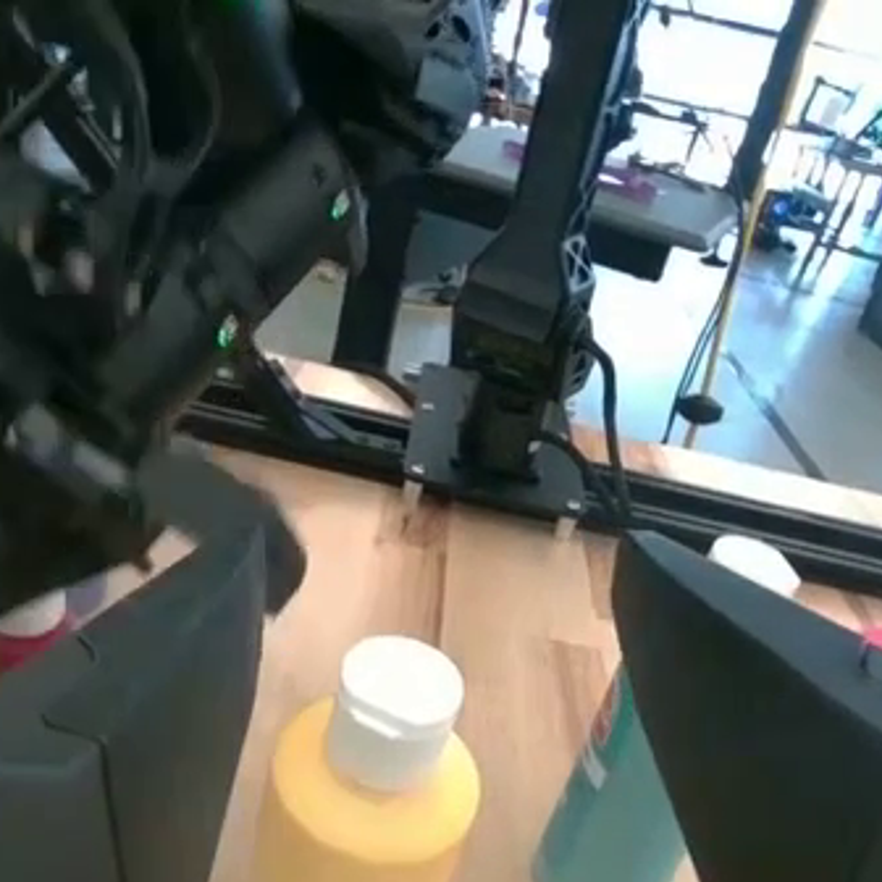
Left/right direction to push the teal paint bottle at (x=610, y=849) to the yellow bottle at (x=371, y=796): left.
The vertical direction in the picture that takes the teal paint bottle at (x=610, y=849) to the white cap at (x=400, y=681) is up.
toward the white cap at (x=400, y=681), the camera-relative depth direction for the teal paint bottle at (x=610, y=849): closer
The side of the image the teal paint bottle at (x=610, y=849) must move toward to reach the white cap at (x=400, y=681) is the left.
toward the yellow bottle at (x=371, y=796), the camera-relative depth direction for the teal paint bottle at (x=610, y=849): closer
